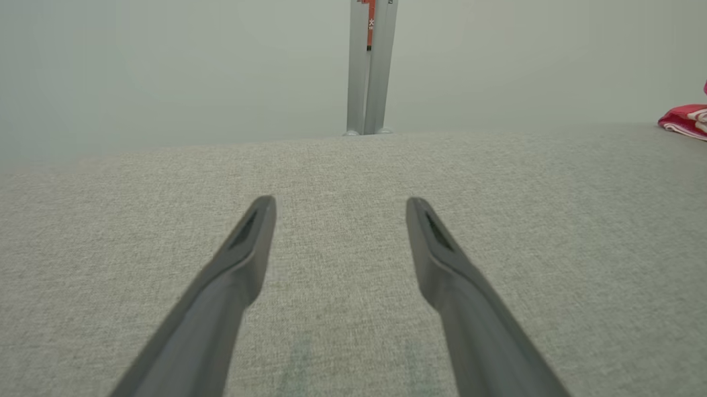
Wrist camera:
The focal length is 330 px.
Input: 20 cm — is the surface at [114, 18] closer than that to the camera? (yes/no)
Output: No
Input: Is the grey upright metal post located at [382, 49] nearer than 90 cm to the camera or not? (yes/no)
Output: Yes
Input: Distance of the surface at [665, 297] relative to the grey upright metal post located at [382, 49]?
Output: Around 52.5 cm
